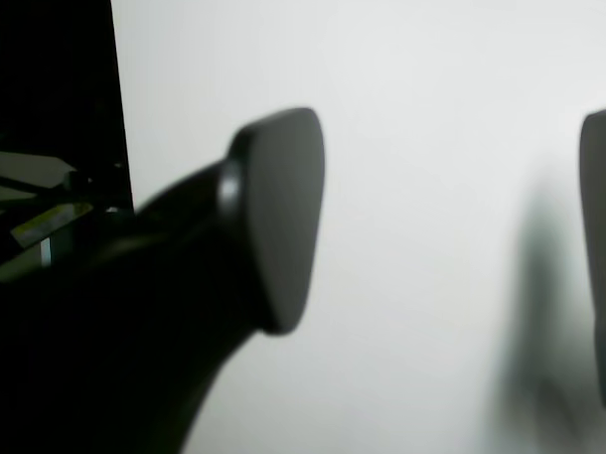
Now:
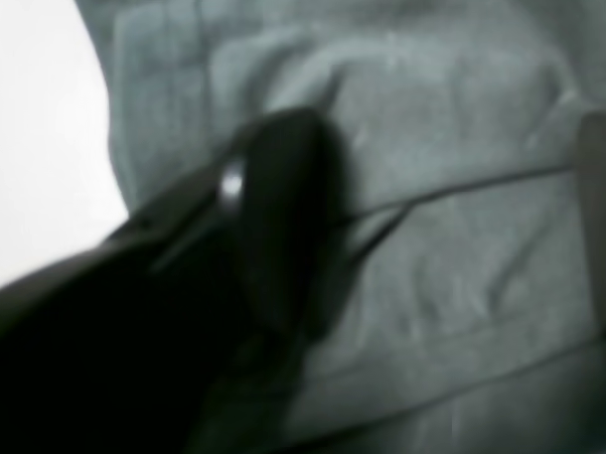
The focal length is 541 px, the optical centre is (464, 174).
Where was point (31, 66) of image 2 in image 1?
out of view
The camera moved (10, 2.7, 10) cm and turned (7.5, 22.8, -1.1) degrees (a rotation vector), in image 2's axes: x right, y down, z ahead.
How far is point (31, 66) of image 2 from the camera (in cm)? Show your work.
In image 1: out of view, so can't triangulate
Depth by eye: about 12.7 cm
